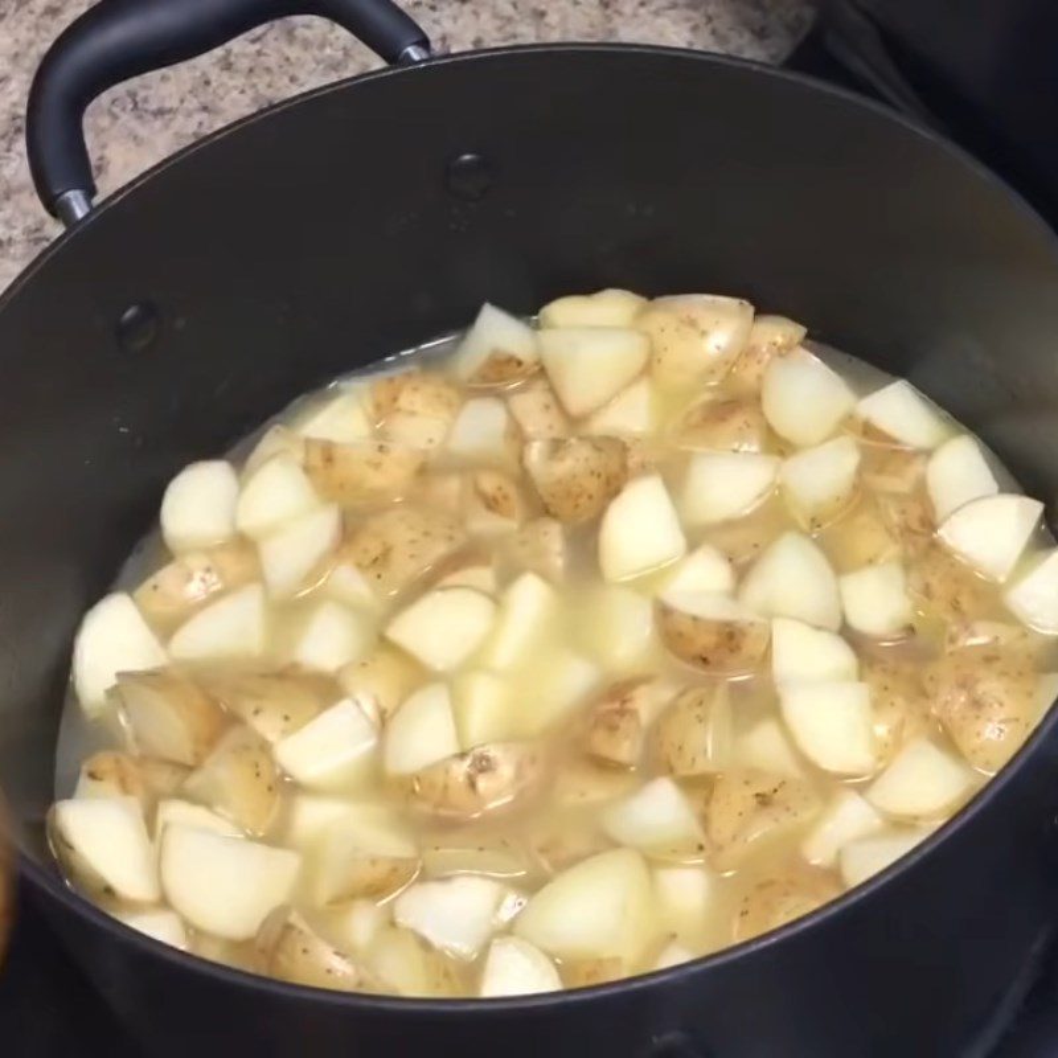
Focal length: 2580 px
How wide is the diced potato at pixel <225, 880>, so I know how far to open the claw, in m?
0.035 m
How far does the diced potato at pixel <225, 880> lie from the point of view of this shot, in m?
0.684 m
